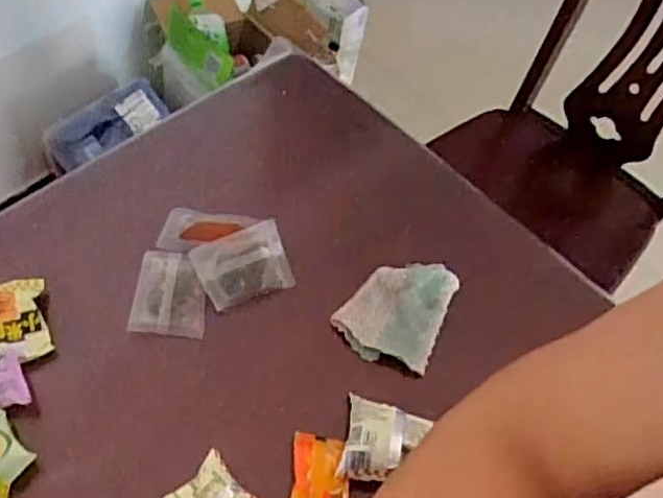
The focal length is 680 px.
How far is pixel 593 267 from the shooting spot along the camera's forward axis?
138.6 centimetres

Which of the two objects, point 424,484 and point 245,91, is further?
point 245,91

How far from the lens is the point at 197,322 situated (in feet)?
2.362

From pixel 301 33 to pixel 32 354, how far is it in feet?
3.633

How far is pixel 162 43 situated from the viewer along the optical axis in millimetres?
1459

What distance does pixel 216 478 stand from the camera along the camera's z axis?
0.631 metres

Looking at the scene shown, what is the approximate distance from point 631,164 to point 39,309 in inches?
40.74

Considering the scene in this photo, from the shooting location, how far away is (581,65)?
125.6 centimetres

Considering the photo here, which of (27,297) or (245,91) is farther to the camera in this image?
(245,91)

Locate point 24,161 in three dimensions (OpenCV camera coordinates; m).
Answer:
(-0.675, -0.192, 1.392)

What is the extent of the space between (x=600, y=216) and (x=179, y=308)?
90.5 cm

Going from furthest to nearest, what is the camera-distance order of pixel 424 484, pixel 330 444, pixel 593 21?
pixel 593 21 → pixel 330 444 → pixel 424 484

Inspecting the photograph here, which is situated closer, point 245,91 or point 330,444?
point 330,444

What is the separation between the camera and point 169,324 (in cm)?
72.0

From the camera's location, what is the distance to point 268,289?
76.5 centimetres

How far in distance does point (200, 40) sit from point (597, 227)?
0.829m

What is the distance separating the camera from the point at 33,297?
69.2 centimetres

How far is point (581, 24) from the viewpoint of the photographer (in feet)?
3.995

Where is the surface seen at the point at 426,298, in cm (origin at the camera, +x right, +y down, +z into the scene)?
(9.5, 5.4, 76.9)

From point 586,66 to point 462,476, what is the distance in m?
1.001

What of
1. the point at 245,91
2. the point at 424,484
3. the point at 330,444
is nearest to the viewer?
the point at 424,484

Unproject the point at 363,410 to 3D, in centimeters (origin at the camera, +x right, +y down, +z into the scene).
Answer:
(2.6, 16.1, 68.6)

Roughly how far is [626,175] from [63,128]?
3.422ft
